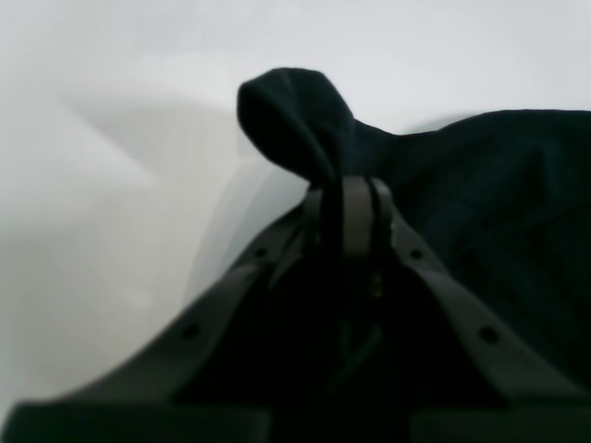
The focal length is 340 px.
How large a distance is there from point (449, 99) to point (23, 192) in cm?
22.3

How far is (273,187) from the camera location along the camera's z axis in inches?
6.51

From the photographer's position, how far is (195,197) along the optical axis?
0.167m

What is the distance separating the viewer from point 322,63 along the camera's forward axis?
18.9 cm

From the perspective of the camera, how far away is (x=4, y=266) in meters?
0.167

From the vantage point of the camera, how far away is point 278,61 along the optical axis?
0.192 m

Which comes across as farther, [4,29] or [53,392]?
[4,29]

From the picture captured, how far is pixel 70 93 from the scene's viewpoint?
0.193 m

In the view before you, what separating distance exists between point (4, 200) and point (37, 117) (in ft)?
0.152

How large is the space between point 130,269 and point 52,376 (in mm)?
51

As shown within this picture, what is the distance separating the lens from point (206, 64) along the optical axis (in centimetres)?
19.3

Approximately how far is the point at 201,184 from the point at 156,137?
0.036m

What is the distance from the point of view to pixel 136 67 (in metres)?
0.196

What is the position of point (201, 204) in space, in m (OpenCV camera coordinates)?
(-0.044, -0.008, 0.165)

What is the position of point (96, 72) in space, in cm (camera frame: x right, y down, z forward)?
(-10.7, -8.1, 19.7)

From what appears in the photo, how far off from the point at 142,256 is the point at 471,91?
195 millimetres

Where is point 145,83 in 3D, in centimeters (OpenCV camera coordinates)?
(-7.9, -7.4, 19.1)

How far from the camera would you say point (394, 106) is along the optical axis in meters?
0.181

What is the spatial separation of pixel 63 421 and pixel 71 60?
215 millimetres
